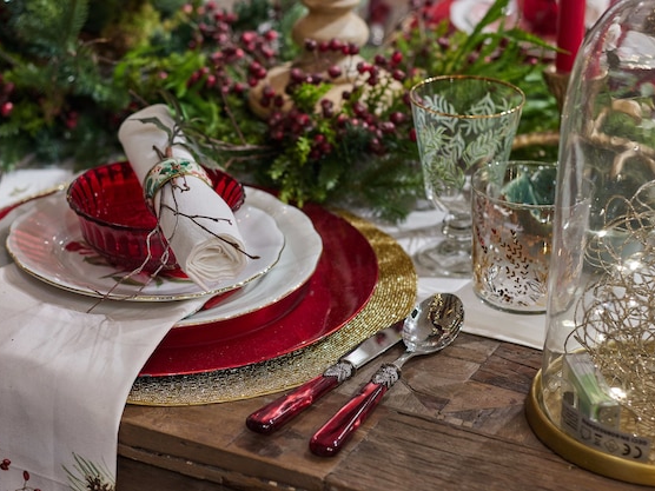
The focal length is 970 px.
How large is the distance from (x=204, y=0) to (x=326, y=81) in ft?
1.60

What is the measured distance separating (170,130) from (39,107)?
417 mm

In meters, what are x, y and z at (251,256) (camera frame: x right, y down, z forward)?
(-0.07, 0.01, 0.85)

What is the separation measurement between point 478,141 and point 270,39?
488 mm

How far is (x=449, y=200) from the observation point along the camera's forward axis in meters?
1.01

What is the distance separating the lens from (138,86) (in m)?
1.28

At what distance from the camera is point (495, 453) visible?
0.69 metres

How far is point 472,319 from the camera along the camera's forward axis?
0.88 m

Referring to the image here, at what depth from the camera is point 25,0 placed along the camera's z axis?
1368 mm

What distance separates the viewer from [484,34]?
4.02 ft

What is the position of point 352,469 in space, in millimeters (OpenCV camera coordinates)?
(18, 157, 676)

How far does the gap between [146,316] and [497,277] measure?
32cm

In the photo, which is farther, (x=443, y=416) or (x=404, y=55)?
(x=404, y=55)

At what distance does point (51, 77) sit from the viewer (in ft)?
4.18

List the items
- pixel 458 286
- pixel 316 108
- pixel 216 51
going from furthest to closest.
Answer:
pixel 216 51 > pixel 316 108 > pixel 458 286

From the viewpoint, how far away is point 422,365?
0.80 metres

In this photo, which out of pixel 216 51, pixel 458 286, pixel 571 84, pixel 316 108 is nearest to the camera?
pixel 571 84

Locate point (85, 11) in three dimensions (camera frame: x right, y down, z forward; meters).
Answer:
(-0.32, -0.31, 1.29)

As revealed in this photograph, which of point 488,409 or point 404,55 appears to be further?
point 404,55

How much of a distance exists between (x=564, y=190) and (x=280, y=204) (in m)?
0.33

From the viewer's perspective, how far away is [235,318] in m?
0.81

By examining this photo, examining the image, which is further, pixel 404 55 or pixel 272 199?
pixel 404 55

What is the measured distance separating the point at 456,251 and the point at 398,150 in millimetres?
186
